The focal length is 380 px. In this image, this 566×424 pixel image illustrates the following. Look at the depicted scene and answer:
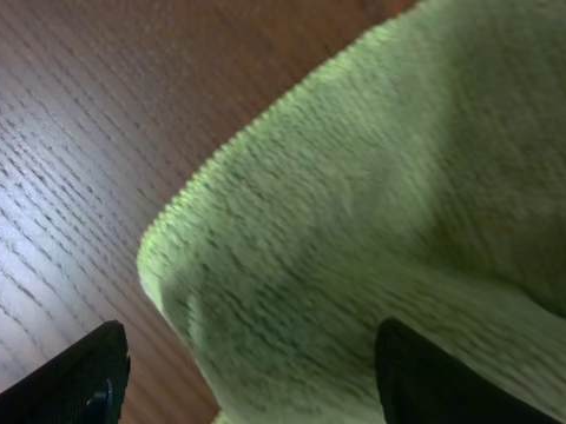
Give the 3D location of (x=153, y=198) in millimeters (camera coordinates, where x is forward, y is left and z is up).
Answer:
(131, 46, 5)

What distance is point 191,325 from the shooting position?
0.401 feet

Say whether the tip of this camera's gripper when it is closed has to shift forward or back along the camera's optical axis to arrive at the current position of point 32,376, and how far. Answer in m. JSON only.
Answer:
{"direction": "back", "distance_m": 0.030}

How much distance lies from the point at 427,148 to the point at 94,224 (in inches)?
4.64

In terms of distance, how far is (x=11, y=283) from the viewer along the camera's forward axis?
0.426 ft

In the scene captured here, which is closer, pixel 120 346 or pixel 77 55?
pixel 120 346

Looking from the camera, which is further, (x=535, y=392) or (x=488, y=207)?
(x=488, y=207)

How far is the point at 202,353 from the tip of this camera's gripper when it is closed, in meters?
0.03

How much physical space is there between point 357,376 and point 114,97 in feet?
0.39

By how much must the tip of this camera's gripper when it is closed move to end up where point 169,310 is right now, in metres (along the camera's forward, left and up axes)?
(0.029, 0.028, 0.002)

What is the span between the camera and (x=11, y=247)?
12.7cm

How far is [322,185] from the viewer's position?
0.13 metres

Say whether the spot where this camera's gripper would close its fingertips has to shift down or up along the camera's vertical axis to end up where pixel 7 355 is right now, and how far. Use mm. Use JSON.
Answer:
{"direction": "down", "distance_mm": 20}

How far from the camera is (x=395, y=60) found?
5.06 inches

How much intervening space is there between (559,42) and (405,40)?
46 millimetres

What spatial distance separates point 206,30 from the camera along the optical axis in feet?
0.40

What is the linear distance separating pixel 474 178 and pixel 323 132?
0.176 feet

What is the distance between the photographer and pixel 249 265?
123 millimetres

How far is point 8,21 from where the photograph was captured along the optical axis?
0.11m

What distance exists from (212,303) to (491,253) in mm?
95

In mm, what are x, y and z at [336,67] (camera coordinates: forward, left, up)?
(128, -17, 48)

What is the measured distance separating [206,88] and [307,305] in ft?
0.26

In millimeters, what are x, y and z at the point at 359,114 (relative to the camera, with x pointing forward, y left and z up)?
(129, -25, 32)

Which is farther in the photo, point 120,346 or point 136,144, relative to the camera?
point 136,144

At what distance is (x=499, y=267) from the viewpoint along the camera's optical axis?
0.448 ft
